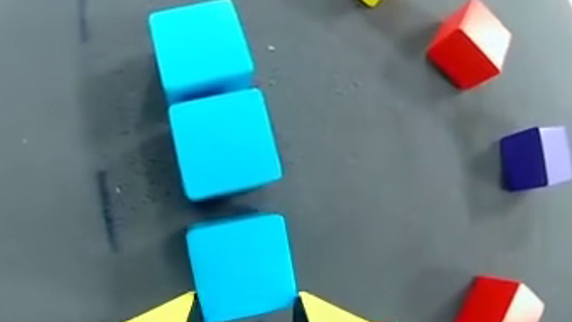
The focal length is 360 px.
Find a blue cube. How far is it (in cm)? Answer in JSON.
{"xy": [240, 257], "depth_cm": 10.1}
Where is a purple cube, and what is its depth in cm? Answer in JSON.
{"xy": [537, 155], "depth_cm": 13.0}
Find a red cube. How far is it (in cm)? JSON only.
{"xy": [469, 46], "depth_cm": 13.3}
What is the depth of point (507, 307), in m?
0.114
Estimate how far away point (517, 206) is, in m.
0.153
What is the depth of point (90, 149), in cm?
13.1
